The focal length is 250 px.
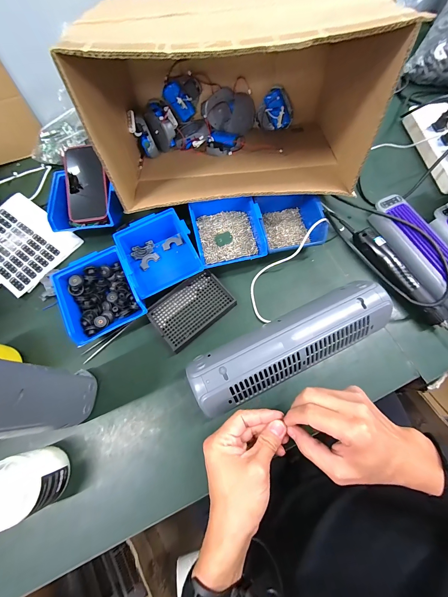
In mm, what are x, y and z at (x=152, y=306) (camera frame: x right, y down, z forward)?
(-126, 14, 446)

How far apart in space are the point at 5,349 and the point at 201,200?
0.412 m

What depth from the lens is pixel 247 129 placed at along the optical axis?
0.587 m

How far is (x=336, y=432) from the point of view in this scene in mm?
247

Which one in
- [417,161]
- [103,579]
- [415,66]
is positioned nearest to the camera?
[417,161]

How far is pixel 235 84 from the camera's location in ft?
1.738

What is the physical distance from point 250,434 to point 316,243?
1.061ft

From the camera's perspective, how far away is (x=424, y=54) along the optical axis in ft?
1.983

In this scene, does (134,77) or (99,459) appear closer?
(99,459)

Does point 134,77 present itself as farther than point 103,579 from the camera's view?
No

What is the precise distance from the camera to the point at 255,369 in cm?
33.3

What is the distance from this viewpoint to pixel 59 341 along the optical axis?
1.491 ft

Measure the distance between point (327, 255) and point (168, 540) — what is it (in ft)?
2.436

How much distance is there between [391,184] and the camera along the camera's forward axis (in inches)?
22.15

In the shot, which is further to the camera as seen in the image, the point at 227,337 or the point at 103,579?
the point at 103,579

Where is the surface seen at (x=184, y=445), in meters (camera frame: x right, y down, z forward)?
(-0.061, 0.228, 0.392)

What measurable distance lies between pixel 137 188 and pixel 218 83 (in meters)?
0.288

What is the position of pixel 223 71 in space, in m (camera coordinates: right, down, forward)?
(-0.001, -0.468, 0.514)

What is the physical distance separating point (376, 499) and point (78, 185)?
1.269m

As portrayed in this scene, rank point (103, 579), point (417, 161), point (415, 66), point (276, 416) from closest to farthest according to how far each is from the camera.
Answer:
point (276, 416) → point (417, 161) → point (415, 66) → point (103, 579)

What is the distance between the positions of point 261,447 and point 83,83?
50.4 cm

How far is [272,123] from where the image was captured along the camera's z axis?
1.829ft

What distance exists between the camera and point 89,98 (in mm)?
338
